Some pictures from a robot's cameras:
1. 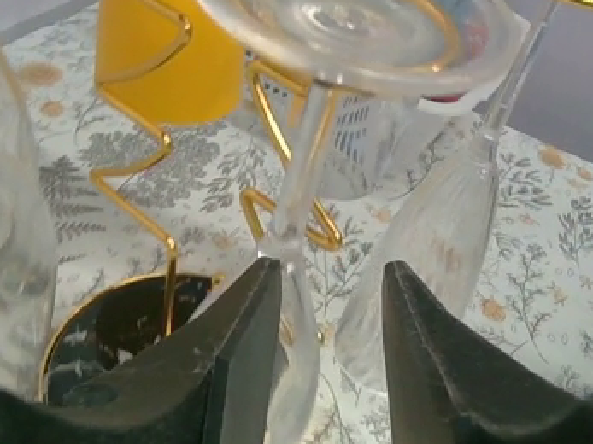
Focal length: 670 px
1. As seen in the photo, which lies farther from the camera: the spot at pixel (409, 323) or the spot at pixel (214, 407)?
spot at pixel (409, 323)
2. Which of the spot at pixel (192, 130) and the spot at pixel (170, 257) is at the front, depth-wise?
spot at pixel (170, 257)
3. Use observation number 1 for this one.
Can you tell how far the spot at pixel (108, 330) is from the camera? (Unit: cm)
40.8
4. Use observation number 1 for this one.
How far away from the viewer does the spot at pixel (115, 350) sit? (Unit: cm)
40.1
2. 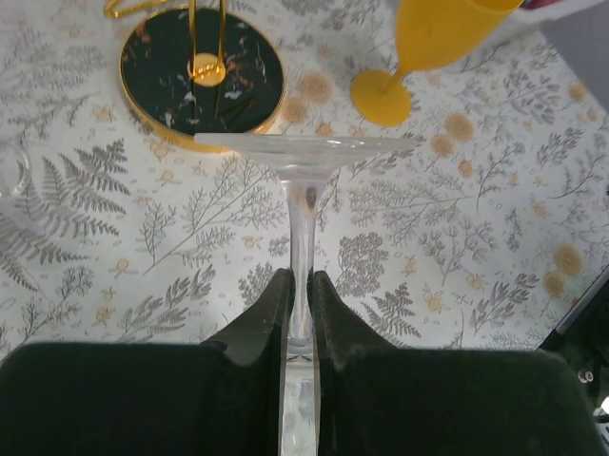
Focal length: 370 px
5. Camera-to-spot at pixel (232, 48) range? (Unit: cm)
36.6
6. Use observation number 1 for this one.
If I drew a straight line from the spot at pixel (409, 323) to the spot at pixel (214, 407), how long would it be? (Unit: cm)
3.8
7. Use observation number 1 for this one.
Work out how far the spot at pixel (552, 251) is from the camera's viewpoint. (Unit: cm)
57.3
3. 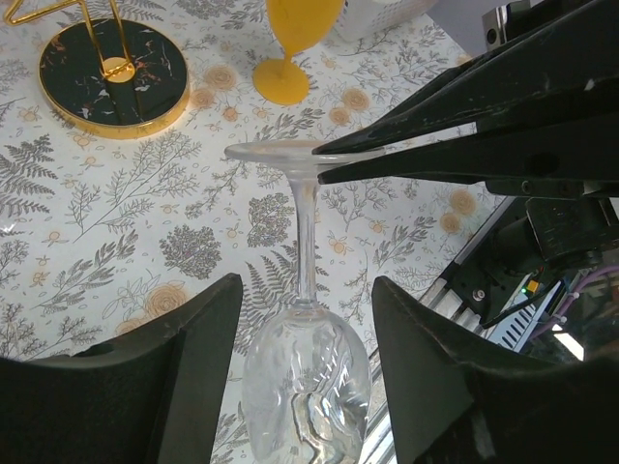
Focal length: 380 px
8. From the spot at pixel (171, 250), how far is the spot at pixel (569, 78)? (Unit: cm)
36.2
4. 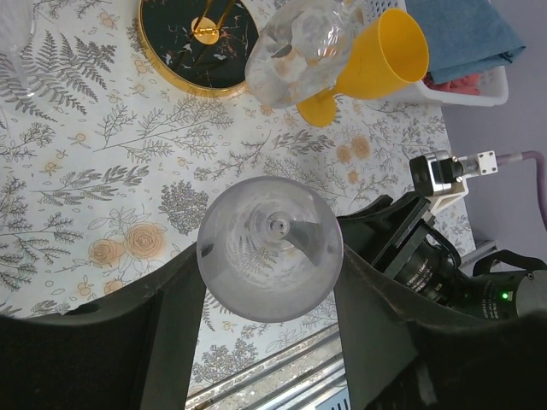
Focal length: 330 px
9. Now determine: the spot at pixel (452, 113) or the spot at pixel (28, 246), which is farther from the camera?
spot at pixel (452, 113)
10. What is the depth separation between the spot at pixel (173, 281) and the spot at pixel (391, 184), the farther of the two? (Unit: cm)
46.7
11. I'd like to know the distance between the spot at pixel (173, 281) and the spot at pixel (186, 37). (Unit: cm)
38.2
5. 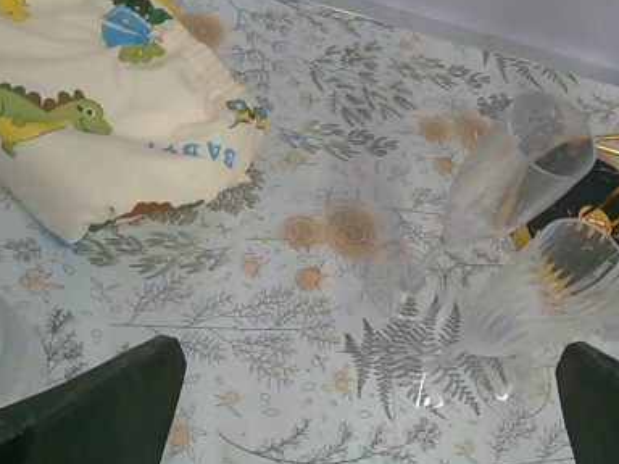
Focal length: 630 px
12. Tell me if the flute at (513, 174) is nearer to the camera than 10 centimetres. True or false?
False.
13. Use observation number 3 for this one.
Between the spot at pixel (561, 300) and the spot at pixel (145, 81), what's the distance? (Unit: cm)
58.6
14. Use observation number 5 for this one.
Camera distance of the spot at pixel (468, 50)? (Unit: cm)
63.2
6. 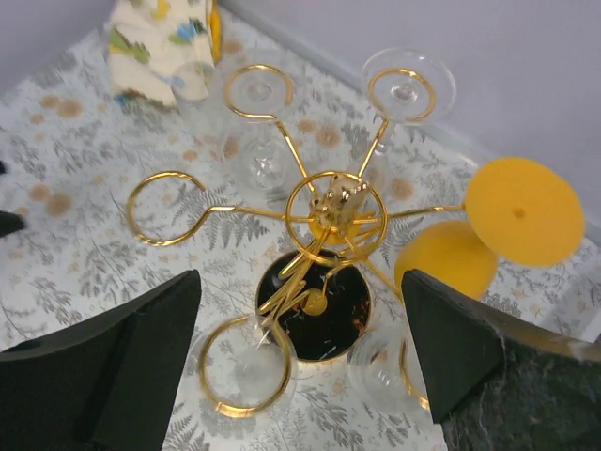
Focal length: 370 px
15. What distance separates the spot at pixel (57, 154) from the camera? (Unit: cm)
58.6
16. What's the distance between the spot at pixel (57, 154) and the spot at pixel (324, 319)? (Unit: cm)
49.8
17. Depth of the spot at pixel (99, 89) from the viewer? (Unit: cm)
63.6
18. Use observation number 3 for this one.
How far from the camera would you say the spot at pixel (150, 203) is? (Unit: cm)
39.7
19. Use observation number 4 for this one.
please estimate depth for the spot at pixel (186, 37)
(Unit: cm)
39.5
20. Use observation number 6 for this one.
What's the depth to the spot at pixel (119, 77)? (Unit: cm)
57.7
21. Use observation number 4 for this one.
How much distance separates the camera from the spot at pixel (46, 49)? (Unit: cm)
34.0
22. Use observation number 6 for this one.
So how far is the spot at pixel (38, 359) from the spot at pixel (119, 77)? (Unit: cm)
63.0
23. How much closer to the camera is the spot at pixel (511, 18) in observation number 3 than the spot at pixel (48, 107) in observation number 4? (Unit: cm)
18.4
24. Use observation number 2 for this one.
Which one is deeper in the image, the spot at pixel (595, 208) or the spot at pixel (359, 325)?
spot at pixel (595, 208)
